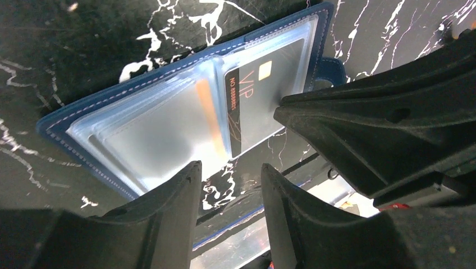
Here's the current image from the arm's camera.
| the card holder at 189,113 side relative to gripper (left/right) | Left |
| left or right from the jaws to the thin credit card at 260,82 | Right |
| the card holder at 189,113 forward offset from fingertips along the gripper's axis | 1.3 cm |
